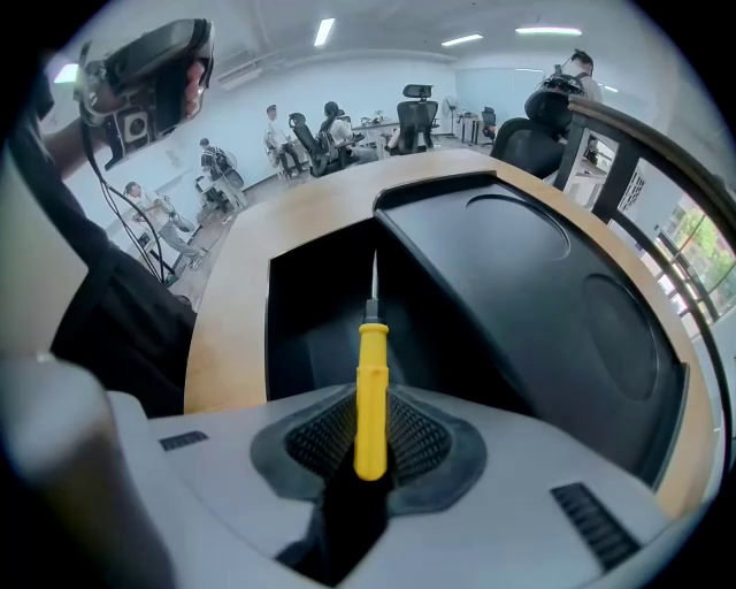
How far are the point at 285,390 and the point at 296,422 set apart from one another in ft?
0.113

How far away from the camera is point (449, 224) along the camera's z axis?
109 mm

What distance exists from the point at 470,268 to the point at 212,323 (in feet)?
0.968

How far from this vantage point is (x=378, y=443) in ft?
0.305

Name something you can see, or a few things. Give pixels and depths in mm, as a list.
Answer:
- screwdriver (372, 385): 99 mm

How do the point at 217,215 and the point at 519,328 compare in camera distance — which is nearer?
the point at 519,328

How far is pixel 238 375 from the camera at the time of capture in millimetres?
143

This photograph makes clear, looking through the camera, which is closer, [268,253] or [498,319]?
[498,319]

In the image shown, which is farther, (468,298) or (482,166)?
(482,166)

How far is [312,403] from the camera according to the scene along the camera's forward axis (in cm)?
8.2

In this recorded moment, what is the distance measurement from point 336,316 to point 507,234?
153 mm

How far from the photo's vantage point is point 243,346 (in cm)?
16.1

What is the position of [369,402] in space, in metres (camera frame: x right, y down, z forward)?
(0.001, 0.065, 0.099)

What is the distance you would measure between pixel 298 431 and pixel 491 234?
0.512 feet

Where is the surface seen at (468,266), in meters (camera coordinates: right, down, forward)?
(0.056, -0.017, 0.088)

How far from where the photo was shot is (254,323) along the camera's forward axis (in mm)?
177

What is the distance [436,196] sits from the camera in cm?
13.1

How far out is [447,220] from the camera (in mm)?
112
